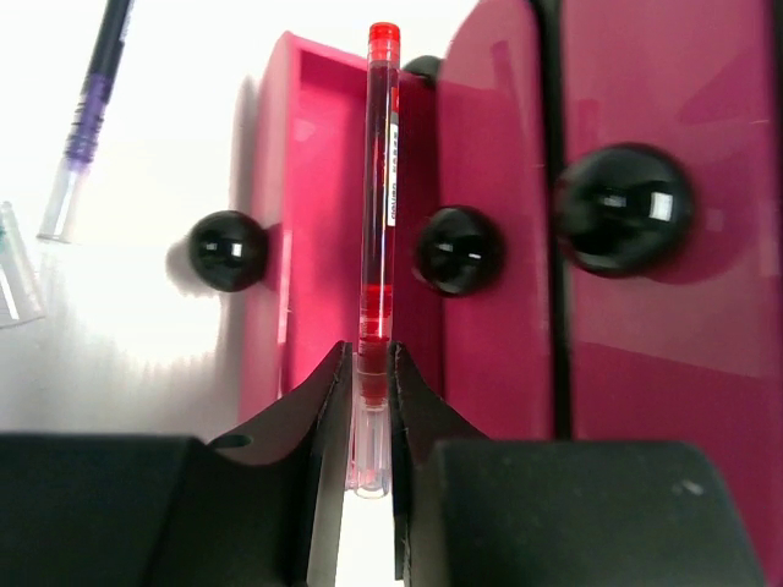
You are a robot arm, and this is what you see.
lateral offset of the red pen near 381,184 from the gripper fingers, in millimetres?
right by 3 mm
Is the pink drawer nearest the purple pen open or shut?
It is open.
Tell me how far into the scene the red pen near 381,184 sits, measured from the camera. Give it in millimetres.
133 mm
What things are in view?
Red pen, purple pen, pink drawers with black knobs, gripper
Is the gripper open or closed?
The gripper is closed on a pen.
